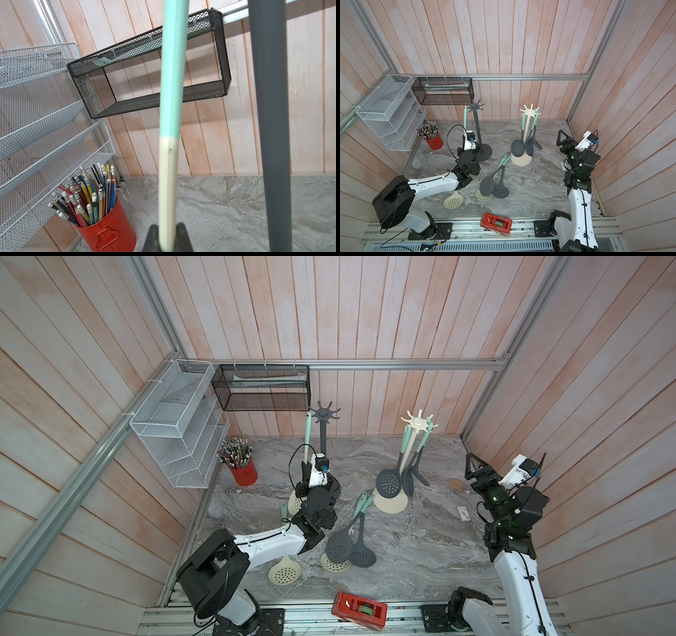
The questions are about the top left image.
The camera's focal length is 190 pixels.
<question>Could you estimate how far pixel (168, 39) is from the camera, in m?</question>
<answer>0.054 m</answer>
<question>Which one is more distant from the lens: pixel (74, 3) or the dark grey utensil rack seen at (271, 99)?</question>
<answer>pixel (74, 3)</answer>
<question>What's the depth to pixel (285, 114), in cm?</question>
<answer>8.5 cm</answer>
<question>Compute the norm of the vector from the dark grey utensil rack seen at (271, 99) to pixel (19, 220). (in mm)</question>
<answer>411 mm</answer>
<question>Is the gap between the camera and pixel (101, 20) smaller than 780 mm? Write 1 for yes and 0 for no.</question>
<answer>1</answer>
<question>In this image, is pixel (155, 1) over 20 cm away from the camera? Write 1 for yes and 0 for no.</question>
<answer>1</answer>
